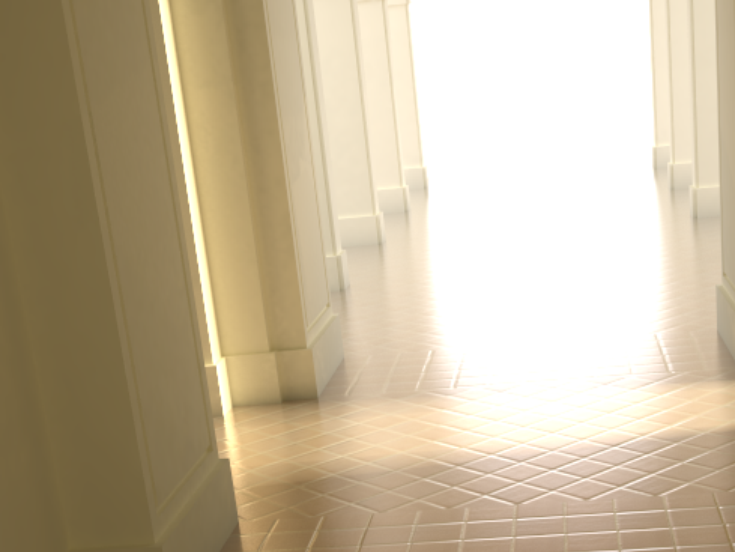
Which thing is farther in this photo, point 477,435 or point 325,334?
point 325,334

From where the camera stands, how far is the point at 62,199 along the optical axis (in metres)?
6.47

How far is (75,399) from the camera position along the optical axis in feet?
21.8

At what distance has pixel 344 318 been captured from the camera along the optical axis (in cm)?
1454

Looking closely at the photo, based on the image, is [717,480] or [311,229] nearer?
[717,480]

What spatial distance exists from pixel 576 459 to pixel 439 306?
19.9ft

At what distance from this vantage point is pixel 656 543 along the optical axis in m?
7.05

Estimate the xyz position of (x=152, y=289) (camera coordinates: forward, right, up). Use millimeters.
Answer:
(7155, -1139, -82)

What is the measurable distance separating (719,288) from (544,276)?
416 centimetres

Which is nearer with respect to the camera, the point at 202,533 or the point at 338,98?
the point at 202,533

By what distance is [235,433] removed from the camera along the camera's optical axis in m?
10.3

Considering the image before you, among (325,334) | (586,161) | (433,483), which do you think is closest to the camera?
(433,483)

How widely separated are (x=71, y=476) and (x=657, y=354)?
6177mm

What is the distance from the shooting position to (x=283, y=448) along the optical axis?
971 cm

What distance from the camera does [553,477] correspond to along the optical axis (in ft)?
27.5

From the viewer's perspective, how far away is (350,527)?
7.86 metres

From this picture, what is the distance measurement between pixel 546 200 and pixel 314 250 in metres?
12.1

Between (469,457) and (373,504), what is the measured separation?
103cm

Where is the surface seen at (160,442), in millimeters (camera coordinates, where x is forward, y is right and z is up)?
(6989, -1097, -883)

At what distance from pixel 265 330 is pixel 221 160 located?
4.59 feet

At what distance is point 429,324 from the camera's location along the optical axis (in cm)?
1373

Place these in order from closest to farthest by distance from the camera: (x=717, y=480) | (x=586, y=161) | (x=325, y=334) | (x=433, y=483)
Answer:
1. (x=717, y=480)
2. (x=433, y=483)
3. (x=325, y=334)
4. (x=586, y=161)

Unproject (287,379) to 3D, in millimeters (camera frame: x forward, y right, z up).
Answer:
(11134, -670, -874)
